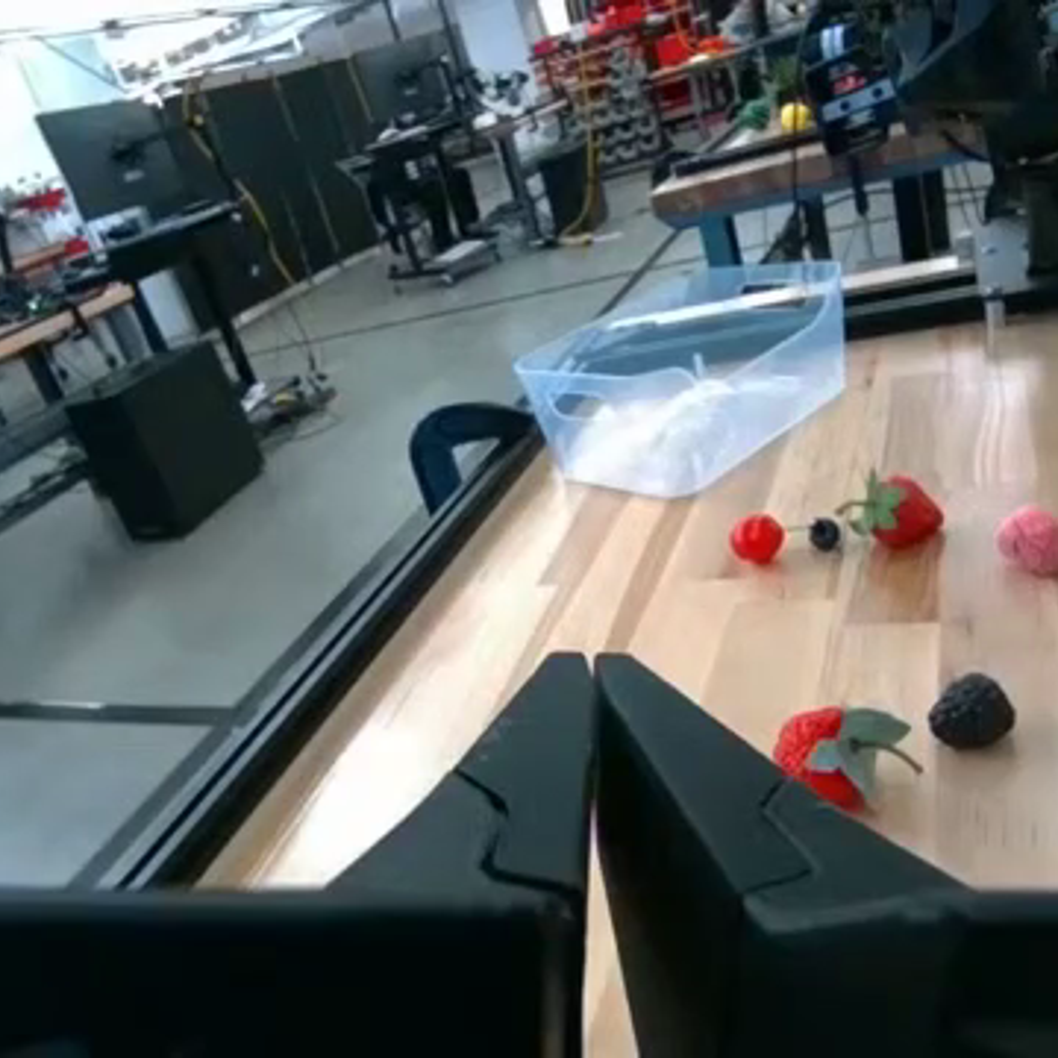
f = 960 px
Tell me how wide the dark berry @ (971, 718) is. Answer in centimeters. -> 2.5 centimeters, roughly.
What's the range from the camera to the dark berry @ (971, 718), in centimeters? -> Around 30.9 centimeters.
